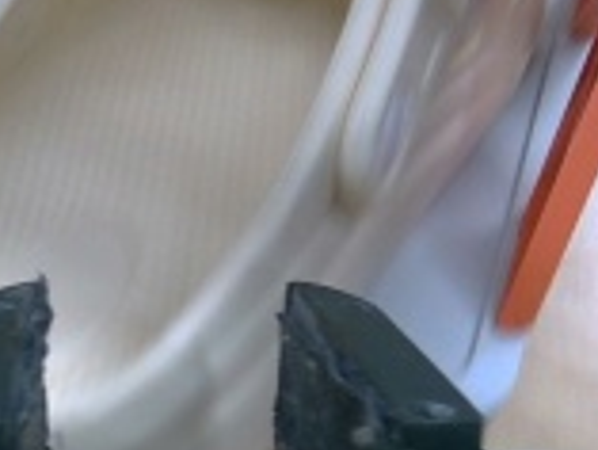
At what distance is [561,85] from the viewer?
9.80 inches

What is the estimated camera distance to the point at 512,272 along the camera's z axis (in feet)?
0.642

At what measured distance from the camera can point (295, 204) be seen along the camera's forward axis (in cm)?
15.1

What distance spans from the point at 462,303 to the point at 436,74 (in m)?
0.051

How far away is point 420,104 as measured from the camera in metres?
0.178

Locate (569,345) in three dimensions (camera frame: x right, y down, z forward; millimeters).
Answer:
(60, 28, 207)

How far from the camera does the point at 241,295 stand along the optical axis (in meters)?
0.146

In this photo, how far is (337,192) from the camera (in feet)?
0.522

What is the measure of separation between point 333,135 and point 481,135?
8.5cm

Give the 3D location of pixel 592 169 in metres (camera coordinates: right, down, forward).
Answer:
(0.056, -0.010, 0.183)

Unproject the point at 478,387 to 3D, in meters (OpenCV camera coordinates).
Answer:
(0.036, 0.034, 0.181)

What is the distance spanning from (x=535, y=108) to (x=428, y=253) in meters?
0.060

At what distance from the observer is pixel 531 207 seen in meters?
0.205

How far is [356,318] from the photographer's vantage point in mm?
100

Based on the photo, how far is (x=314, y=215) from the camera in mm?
155
